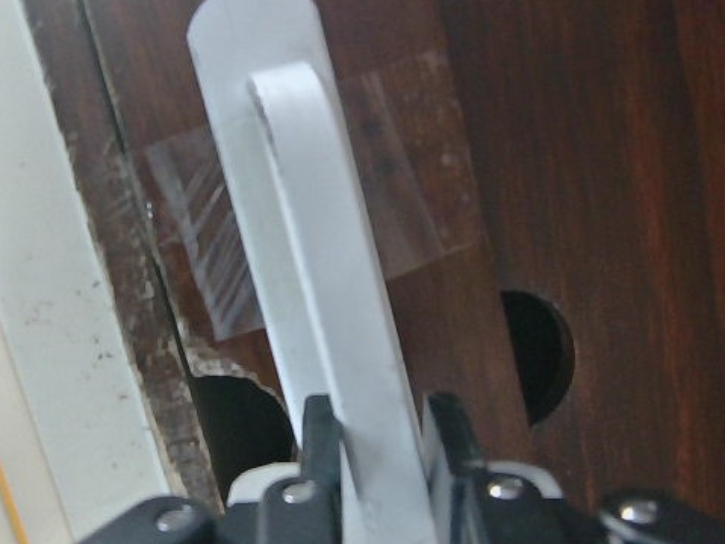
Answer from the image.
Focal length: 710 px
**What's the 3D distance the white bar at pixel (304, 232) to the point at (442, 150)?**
Roughly 2.3 inches.

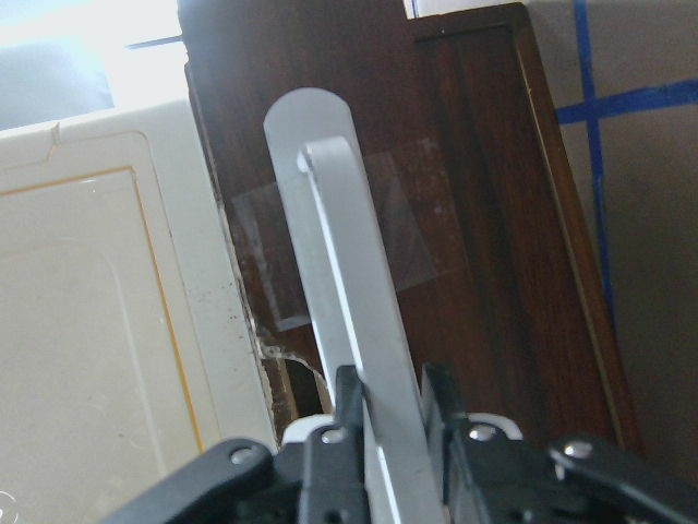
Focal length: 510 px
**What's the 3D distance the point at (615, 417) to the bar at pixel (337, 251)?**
Roughly 9.6 inches.

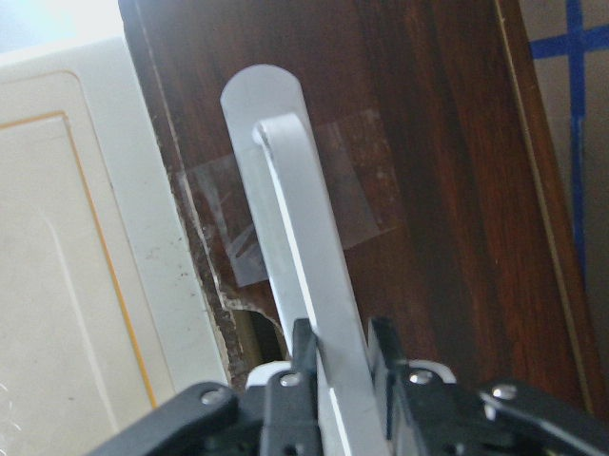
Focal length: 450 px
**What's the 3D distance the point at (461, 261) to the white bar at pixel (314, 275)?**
Roughly 5.3 inches.

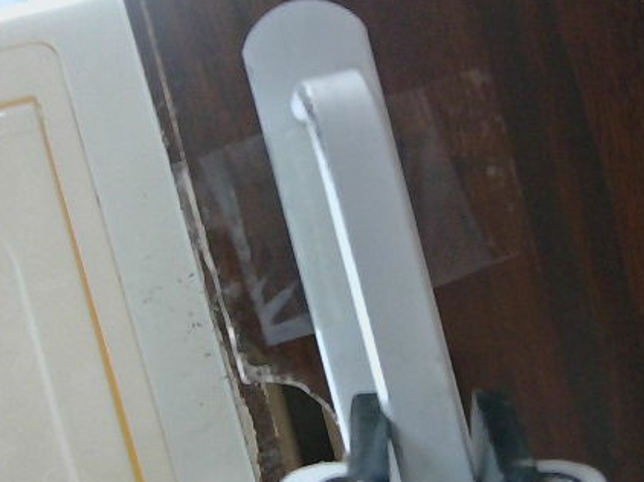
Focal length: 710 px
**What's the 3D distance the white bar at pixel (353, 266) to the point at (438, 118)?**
Roughly 2.2 inches.

